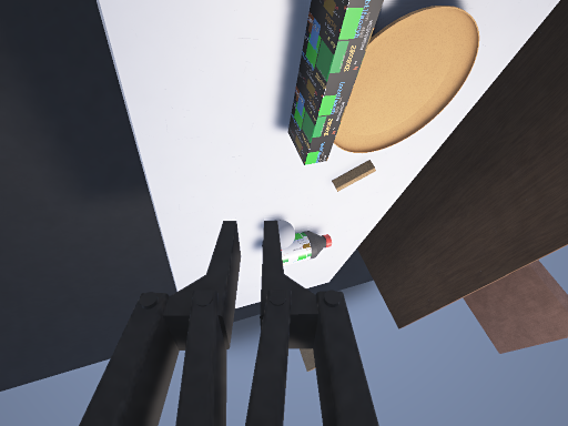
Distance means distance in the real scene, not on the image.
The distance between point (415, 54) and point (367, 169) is 0.197 m.
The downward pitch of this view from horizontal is 29 degrees.
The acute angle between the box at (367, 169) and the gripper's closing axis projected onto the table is 26 degrees.
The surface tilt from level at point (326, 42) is 90 degrees.
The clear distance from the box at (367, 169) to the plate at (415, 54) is 0.046 m.
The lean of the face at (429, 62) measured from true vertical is 90 degrees.
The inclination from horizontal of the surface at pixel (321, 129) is 1 degree.
